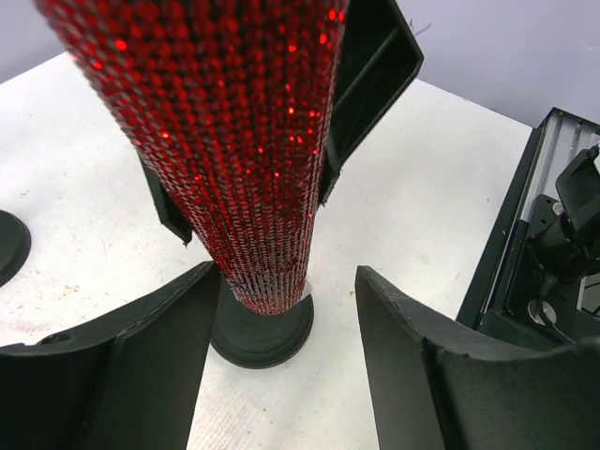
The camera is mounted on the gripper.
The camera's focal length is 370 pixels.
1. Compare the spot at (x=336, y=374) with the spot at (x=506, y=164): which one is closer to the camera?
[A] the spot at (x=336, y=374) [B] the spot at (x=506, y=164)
[A] the spot at (x=336, y=374)
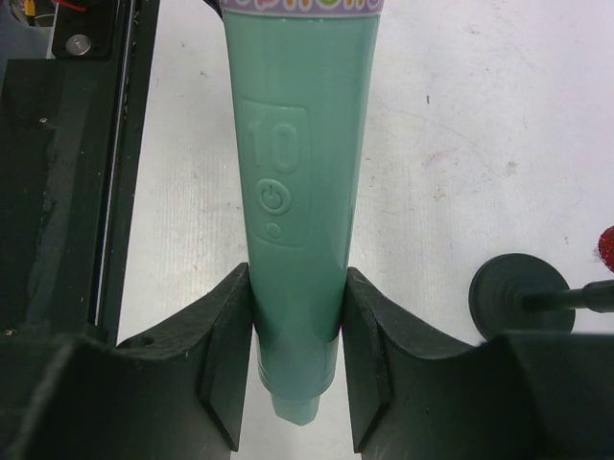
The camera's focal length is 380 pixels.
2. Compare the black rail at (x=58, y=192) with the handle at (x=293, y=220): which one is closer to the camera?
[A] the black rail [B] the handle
[B] the handle
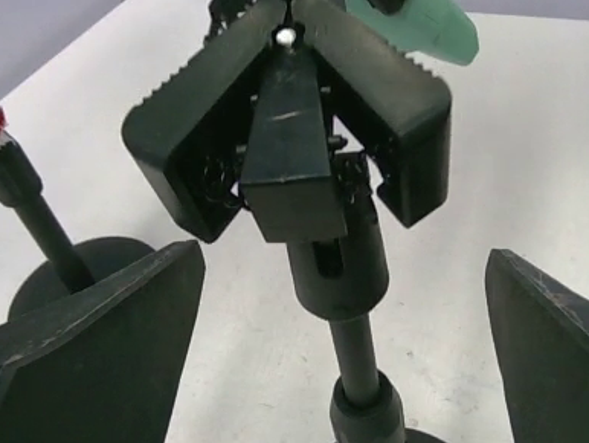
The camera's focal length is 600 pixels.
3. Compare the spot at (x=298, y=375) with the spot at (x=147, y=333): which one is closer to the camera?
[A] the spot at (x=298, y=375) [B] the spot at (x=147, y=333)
[B] the spot at (x=147, y=333)
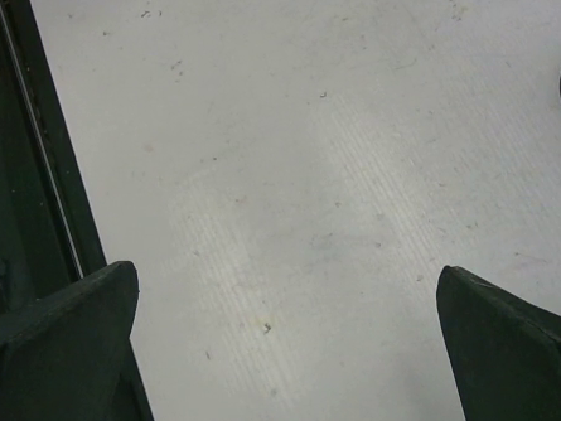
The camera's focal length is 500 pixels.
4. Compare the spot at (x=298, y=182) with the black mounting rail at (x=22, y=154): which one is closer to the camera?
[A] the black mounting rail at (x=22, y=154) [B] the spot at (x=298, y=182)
[B] the spot at (x=298, y=182)
